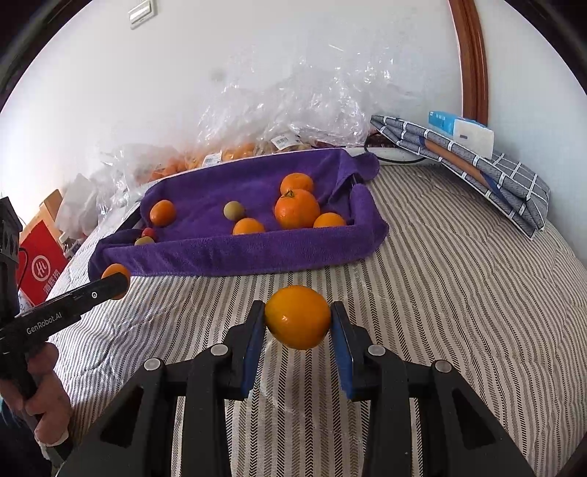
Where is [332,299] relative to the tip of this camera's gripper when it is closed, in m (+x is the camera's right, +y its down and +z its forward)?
(0.024, 0.001, 0.035)

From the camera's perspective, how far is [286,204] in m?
0.202

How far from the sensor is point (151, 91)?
0.378 m

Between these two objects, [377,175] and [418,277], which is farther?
[377,175]

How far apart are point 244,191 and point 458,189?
1.042 ft

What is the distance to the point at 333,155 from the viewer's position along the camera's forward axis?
12.12 inches

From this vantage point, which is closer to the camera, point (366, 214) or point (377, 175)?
point (366, 214)

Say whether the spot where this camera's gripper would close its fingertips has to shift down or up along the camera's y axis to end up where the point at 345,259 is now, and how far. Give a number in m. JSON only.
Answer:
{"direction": "up", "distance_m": 0.029}

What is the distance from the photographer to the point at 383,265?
0.184 metres

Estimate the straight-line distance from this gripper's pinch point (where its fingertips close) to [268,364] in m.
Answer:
0.044

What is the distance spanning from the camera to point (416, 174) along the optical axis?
310 mm

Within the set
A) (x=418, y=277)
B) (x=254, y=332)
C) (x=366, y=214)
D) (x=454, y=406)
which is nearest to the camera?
(x=454, y=406)

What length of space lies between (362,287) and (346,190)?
0.124 m

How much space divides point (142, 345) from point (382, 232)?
0.243 meters

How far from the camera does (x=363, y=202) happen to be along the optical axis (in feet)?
0.656

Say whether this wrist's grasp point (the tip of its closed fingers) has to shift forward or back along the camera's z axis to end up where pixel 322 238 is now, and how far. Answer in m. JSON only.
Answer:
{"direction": "forward", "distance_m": 0.044}

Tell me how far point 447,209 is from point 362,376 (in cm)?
24.6

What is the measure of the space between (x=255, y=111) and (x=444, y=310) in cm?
48.2

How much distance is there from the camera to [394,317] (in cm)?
14.6

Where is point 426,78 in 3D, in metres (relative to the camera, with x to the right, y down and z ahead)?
(0.309, -0.412, 0.358)

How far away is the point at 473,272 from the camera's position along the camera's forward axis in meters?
0.157

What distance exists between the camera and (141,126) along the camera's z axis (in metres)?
0.436

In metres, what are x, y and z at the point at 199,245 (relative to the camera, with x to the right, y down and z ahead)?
(-0.087, -0.004, 0.187)

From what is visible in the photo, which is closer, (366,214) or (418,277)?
(418,277)

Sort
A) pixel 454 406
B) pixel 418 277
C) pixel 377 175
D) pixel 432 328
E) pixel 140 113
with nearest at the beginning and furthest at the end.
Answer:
pixel 454 406, pixel 432 328, pixel 418 277, pixel 377 175, pixel 140 113

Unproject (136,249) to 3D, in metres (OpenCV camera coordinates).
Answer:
(-0.178, 0.000, 0.202)
